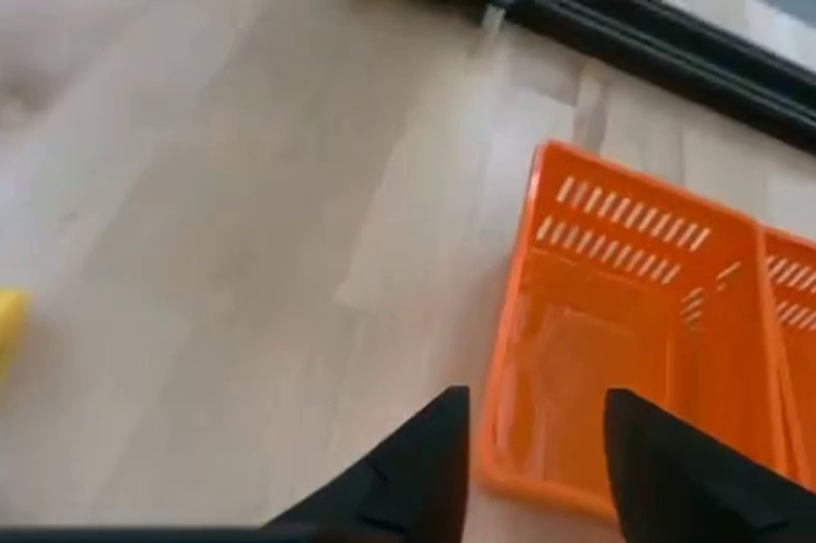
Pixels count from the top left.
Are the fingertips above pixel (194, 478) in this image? Yes.
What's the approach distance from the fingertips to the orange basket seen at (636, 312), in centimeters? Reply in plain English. Counting only the direction the gripper points, the orange basket seen at (636, 312) is ahead of the jaw tips by 18.1 cm.
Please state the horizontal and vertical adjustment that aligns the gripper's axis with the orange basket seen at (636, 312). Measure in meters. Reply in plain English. The sideways and vertical offset from the gripper's axis to the orange basket seen at (636, 312) is 0.064 m to the right and 0.045 m down.
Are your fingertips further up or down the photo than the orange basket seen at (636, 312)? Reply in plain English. In the photo, the fingertips appear further down.
